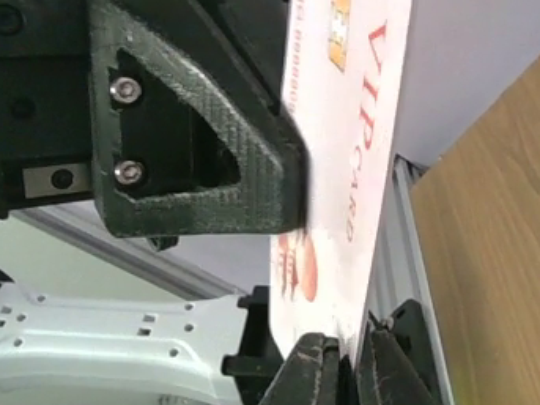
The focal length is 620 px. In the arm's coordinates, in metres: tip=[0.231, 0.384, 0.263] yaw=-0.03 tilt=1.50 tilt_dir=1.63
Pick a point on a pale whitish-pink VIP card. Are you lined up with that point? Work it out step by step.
Pale whitish-pink VIP card: at (351, 2)
Where the gripper would land if it went straight down: (348, 365)
Gap right in the picture ~ 0.042 m
Gap up in the picture ~ 0.012 m
Picture right, in the arm's axes = (cos(yaw), sin(yaw)) = (cos(-0.03), sin(-0.03)) = (1.000, -0.030)
Picture up, in the arm's axes = (-sin(yaw), cos(yaw)) = (0.030, 1.000)
Move = gap right * picture right + gap up * picture up = 0.042 * (1.000, -0.030) + 0.012 * (0.030, 1.000) = (0.042, 0.011) m
New position = tip + move = (0.231, 0.384) + (0.042, 0.011) = (0.273, 0.395) m
Distance to move = sqrt(0.042**2 + 0.011**2) = 0.043 m
Lined up (within 0.02 m)? 0.043 >= 0.02, so no
